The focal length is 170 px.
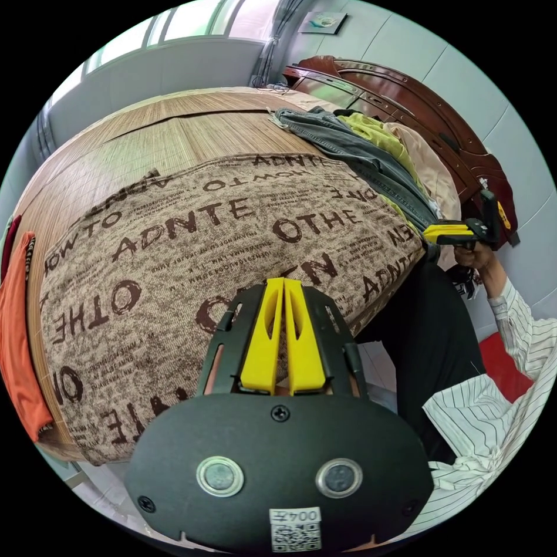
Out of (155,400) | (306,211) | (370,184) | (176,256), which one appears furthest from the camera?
(370,184)

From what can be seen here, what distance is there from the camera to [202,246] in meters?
0.191

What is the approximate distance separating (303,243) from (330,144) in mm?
482

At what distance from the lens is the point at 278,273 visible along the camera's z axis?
193mm

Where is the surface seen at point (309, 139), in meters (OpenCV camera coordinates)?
(0.109, -0.505, 0.473)

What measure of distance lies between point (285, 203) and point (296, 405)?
0.273 metres

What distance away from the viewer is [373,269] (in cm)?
23.3

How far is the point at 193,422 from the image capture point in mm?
39

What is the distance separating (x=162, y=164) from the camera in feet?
0.934

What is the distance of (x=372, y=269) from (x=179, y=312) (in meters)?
0.264

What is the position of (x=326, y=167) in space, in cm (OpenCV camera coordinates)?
(12.4, -29.2, 37.1)

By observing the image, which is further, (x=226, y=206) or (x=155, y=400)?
(x=226, y=206)

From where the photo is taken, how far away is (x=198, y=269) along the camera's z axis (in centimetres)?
17.5

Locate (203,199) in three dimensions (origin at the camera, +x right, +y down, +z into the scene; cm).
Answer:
(-11.6, -12.5, 22.8)

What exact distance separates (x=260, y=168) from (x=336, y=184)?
175mm

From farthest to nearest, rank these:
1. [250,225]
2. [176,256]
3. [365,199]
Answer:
[365,199] → [250,225] → [176,256]

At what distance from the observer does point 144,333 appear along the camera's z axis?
0.130 m

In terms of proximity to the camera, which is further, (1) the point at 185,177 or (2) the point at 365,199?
(2) the point at 365,199

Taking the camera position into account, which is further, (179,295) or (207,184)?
(207,184)

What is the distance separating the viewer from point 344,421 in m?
0.041

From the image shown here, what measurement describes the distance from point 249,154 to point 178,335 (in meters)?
0.371

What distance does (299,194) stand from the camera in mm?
283

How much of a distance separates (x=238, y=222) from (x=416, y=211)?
54.0 centimetres
